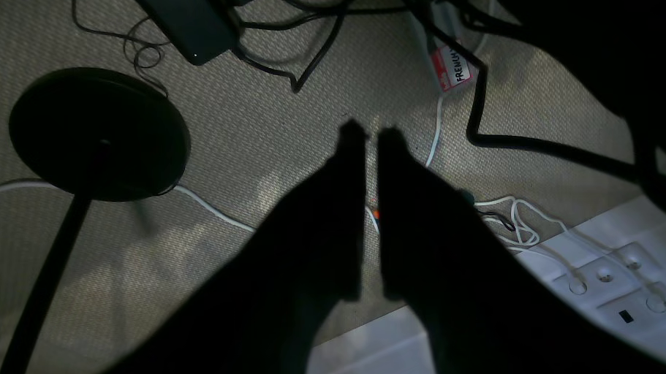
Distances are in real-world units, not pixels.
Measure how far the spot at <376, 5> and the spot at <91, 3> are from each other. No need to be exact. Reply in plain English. From the spot at <376, 5> to the spot at <91, 3> it is 0.35 meters.
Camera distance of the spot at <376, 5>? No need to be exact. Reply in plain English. The estimated depth of the spot at <376, 5> from the camera is 0.54 meters.
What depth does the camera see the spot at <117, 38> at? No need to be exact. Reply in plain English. The distance between the lens and the spot at <117, 38> is 0.53 meters.
